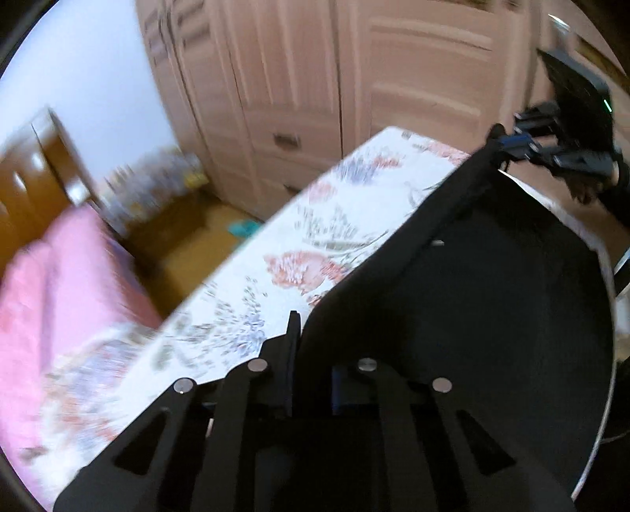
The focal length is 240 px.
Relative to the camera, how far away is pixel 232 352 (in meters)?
0.21

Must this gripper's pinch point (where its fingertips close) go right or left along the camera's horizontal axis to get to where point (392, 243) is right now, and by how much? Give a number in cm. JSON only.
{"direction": "right", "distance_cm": 4.3}

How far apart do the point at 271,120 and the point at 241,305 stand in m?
0.67

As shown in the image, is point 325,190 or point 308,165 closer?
point 325,190

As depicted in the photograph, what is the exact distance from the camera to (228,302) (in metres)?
0.24

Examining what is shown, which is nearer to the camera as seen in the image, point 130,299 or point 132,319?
point 132,319

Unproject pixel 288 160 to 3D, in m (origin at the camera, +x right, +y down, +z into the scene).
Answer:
(-0.085, -0.338, 0.776)

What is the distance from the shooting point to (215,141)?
37.99 inches

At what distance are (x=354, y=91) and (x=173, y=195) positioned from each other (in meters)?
0.98

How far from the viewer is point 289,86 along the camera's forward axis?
539 mm

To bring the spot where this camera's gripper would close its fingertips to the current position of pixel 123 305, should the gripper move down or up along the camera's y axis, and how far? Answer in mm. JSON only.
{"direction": "down", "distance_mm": 71}

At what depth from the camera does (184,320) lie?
0.753 feet

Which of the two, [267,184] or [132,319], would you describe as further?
[267,184]

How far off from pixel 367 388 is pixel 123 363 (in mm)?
444

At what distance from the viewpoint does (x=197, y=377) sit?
192 mm

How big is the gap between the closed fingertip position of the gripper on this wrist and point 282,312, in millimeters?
104

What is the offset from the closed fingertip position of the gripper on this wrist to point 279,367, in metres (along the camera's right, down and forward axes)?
(-0.012, 0.004, -0.049)

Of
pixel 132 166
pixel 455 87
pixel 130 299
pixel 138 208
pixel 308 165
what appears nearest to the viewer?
pixel 455 87

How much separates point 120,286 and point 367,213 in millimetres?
630

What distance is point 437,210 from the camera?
0.446 feet

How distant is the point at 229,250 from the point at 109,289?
77.5 centimetres

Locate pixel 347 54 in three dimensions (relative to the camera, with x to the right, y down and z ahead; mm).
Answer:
(74, -450, 389)

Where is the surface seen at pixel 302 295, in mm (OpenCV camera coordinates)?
(-12, 35, 238)

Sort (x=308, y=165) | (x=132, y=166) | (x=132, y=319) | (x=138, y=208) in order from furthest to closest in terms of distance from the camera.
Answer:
1. (x=132, y=166)
2. (x=138, y=208)
3. (x=308, y=165)
4. (x=132, y=319)

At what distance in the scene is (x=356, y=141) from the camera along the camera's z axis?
1.857 feet

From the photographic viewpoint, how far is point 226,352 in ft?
0.68

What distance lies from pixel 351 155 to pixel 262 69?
462mm
